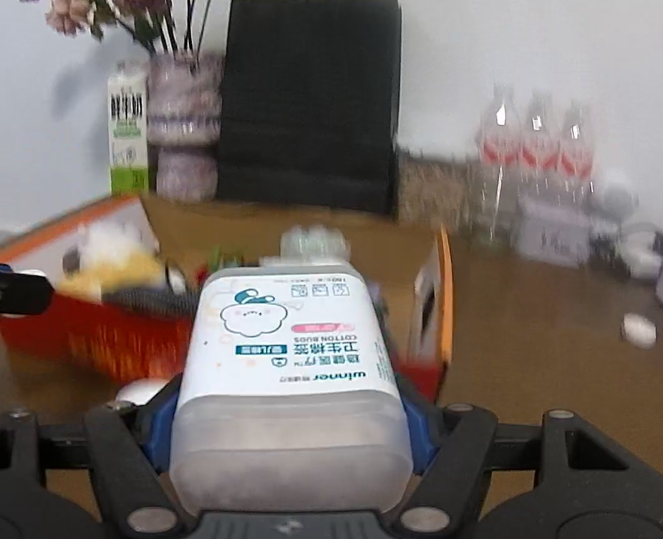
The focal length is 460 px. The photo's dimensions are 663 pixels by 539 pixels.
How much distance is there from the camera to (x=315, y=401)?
0.093 m

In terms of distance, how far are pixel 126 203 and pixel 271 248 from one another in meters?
0.165

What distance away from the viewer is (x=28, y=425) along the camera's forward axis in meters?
0.074

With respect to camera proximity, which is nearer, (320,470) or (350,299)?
(320,470)

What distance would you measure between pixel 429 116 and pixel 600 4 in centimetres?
35.7

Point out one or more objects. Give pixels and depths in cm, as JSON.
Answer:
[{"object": "translucent white cotton-bud box", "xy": [290, 366], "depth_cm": 10.0}, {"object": "orange box", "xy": [90, 329], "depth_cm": 26.8}]

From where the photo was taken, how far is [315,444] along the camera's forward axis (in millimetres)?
87

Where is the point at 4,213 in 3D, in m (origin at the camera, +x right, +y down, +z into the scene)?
(-0.840, -0.150, 0.980)

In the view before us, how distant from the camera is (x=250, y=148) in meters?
0.663

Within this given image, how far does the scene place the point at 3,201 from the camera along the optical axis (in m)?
0.967

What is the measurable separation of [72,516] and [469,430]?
0.239ft

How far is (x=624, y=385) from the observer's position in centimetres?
32.8

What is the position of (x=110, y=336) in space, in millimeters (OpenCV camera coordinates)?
(-138, 42, 266)

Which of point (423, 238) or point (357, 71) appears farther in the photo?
point (357, 71)

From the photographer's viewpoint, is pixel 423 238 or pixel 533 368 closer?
pixel 533 368

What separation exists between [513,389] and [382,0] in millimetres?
499

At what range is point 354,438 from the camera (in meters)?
0.089

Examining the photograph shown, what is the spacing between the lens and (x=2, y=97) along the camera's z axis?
33.73 inches
